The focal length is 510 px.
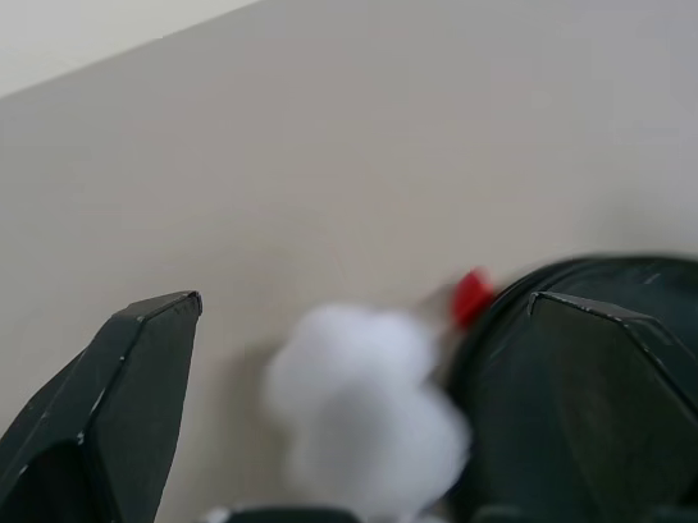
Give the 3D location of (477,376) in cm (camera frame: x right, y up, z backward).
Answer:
(4.4, -4.0, -17.8)

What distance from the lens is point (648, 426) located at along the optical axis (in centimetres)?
7.0

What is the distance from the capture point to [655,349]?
0.237 ft

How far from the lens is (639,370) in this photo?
72 mm

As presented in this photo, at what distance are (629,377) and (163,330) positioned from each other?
70 millimetres

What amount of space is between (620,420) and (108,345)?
0.246ft

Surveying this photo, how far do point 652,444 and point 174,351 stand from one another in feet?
0.238

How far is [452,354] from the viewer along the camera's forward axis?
0.188 meters

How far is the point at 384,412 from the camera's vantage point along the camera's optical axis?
0.161 m

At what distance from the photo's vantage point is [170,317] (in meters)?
0.083

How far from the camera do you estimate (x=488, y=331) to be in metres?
0.189

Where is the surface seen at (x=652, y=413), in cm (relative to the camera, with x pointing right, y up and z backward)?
(4.1, -2.1, -6.9)

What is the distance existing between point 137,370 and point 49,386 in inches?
0.43

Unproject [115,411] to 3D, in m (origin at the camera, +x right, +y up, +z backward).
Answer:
(-0.029, -0.019, -0.062)

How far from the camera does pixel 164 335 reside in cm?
7.9

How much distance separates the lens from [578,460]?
8.6 centimetres

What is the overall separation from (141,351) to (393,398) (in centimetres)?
11.0
